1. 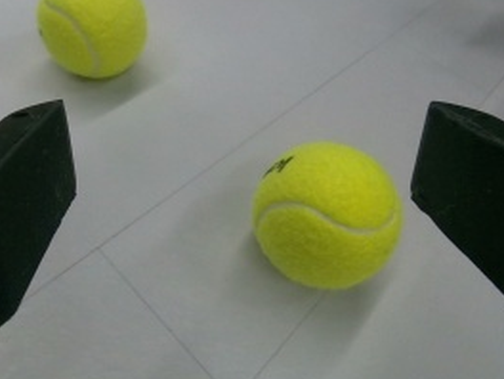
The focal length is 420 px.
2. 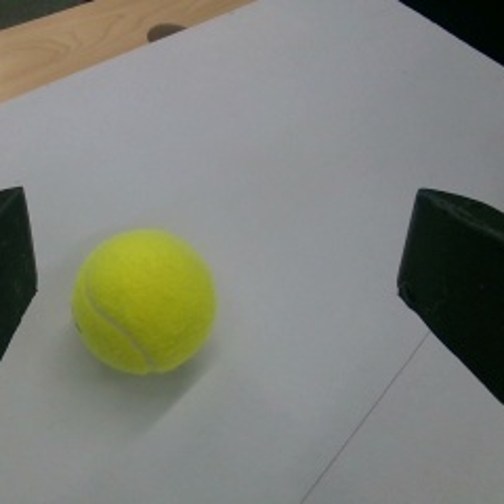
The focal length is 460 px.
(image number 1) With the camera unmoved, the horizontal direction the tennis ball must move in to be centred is left.
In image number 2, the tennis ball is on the left.
